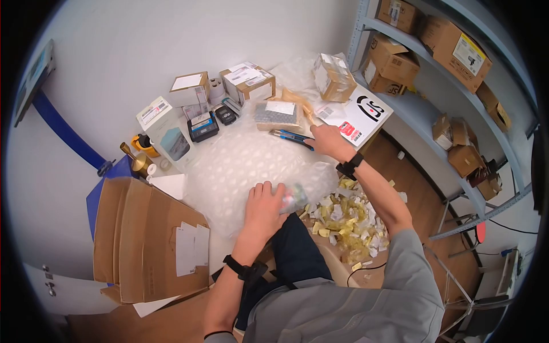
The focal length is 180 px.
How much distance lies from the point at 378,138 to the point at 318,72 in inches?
44.53

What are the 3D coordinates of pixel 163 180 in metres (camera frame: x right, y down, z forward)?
(-0.322, 0.027, 0.426)

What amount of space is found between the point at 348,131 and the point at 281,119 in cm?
25.4

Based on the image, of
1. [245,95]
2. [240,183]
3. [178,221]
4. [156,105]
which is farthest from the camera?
[245,95]

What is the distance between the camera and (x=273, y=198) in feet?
1.336

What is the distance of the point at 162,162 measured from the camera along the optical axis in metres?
0.544

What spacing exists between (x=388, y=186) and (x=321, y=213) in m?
0.848

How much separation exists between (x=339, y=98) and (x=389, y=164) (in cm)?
107.8

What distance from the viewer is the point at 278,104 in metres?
0.622

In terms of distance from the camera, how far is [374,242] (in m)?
1.044

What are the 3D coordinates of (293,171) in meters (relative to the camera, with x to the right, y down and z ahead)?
(0.054, 0.003, 0.537)

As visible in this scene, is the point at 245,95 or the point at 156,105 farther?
the point at 245,95

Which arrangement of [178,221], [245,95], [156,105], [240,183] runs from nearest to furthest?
[178,221]
[156,105]
[240,183]
[245,95]

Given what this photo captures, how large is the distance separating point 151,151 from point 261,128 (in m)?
0.418

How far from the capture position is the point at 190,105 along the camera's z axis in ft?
1.842

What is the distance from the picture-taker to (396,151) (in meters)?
1.419

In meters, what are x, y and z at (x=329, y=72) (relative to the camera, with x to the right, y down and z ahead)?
(0.194, -0.357, 0.545)

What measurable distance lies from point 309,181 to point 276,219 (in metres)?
0.134

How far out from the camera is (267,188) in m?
0.424

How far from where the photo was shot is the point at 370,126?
1.999ft

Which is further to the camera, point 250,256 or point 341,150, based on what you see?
point 341,150

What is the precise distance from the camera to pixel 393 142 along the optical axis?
4.760ft
